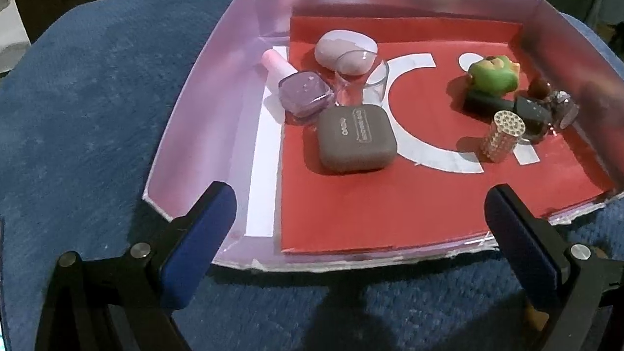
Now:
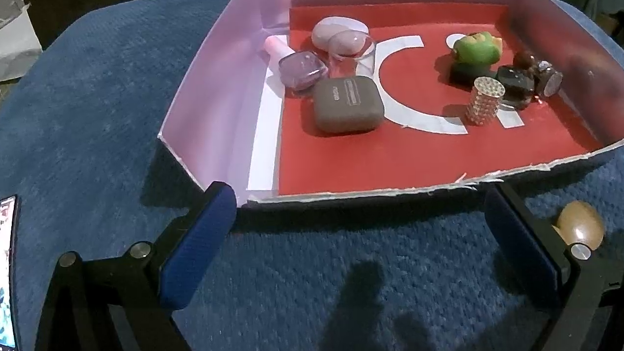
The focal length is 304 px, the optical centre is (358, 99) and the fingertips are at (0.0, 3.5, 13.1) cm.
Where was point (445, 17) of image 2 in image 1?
[457, 35]
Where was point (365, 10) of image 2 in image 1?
[372, 24]
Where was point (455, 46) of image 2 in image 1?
[471, 70]
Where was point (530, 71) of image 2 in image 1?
[547, 102]
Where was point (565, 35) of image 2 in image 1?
[581, 59]
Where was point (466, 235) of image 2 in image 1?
[479, 287]
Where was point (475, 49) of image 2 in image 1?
[493, 76]
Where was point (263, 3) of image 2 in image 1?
[260, 7]
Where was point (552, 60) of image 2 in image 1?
[567, 87]
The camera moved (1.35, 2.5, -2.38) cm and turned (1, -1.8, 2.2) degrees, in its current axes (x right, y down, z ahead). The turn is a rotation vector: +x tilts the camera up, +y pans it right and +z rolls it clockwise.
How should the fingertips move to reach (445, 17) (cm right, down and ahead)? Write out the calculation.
Same point in image 1: (457, 35)
Lens distortion: small
With the camera's turn undone = (457, 35) rotated by (-1, 1.8, -2.2) degrees = (465, 36)
Disparity in x = 465 - 445 = 20 px
Pixels from centre = 465 - 358 = 107 px
Depth = (focal length * move right - pixels from centre * move ahead) / disparity = (304 * 1.35 - 107 * (-2.38)) / 20 = (410.4 - (-254.66)) / 20 = 665.06 / 20 = 33.3 cm
Right of the camera ≈ 10.1 cm
Down from the camera ≈ -9.5 cm
Offset = (right, down, depth) - fingertips = (10.1, -9.5, 33.3) - (0.0, 3.5, 13.1) = (10.1, -13.0, 20.2) cm
Is that point where the fingertips would close? no
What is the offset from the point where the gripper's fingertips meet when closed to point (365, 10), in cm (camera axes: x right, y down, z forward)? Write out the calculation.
Same point in image 1: (372, 24)
Lens distortion: small
With the camera's turn undone = (372, 24) rotated by (-1, 1.8, -2.2) degrees = (379, 29)
Disparity in y = 29 - 10 = 19 px
Pixels from centre = 29 - 99 = -70 px
Depth = (focal length * move down - pixels from centre * move ahead) / disparity = (304 * 2.5 - (-70) * (-2.38)) / 19 = (760 - 166.6) / 19 = 593.4 / 19 = 31.2 cm
Right of the camera ≈ 0.8 cm
Down from the camera ≈ -9.5 cm
Offset = (right, down, depth) - fingertips = (0.8, -9.5, 31.2) - (0.0, 3.5, 13.1) = (0.8, -13.0, 18.1) cm
Is that point where the fingertips would close? no
